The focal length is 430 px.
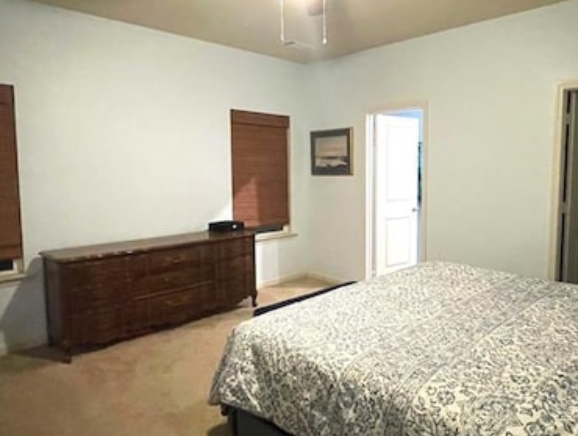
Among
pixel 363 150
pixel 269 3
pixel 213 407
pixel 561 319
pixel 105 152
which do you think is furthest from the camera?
pixel 363 150

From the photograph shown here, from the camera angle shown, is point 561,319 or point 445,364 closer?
point 445,364

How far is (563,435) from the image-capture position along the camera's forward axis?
3.30 feet

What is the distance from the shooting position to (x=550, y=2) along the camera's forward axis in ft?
9.50

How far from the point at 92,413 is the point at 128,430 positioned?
12.4 inches

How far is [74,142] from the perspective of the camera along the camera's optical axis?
364 centimetres

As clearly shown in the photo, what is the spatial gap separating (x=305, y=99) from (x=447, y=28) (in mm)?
1883

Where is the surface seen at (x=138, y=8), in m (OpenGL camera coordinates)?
(-1.10, 1.59, -3.43)

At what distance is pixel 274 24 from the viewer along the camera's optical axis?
12.0 feet

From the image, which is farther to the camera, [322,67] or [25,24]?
[322,67]

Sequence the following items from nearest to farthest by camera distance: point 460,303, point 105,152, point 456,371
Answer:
point 456,371 → point 460,303 → point 105,152

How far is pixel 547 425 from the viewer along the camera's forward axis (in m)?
1.05

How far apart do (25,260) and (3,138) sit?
89 cm

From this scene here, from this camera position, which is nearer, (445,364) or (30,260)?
(445,364)

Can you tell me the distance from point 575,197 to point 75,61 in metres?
4.06

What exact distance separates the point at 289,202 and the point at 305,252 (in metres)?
0.67

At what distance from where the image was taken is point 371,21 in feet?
11.3

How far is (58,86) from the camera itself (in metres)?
3.54

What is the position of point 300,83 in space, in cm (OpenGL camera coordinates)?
(18, 156, -498)

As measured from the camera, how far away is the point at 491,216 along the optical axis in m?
3.44

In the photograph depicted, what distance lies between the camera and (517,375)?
1.32 metres

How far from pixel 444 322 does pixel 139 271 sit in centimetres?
249

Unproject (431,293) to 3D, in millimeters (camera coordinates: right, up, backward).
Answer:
(830, -429, -2351)
